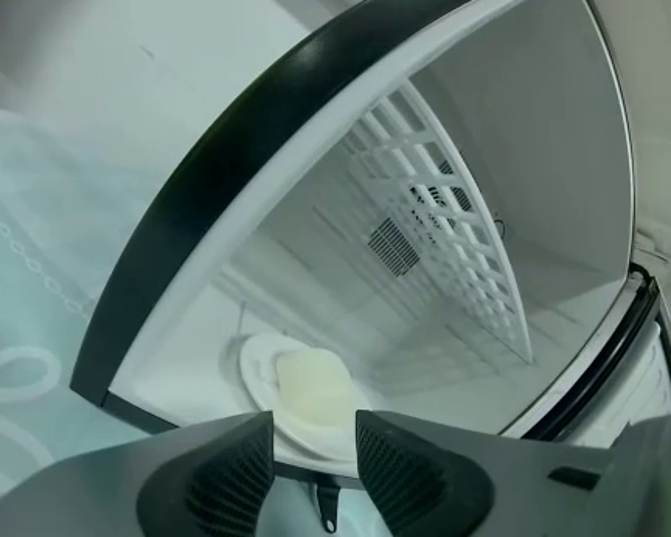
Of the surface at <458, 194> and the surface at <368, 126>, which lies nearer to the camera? surface at <368, 126>
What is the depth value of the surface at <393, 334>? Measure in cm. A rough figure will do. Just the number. 39
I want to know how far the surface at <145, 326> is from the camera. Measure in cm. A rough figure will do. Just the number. 8
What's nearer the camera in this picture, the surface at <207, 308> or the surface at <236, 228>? surface at <236, 228>
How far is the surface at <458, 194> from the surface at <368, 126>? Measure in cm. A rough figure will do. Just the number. 23
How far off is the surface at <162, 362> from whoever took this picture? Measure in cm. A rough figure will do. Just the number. 12
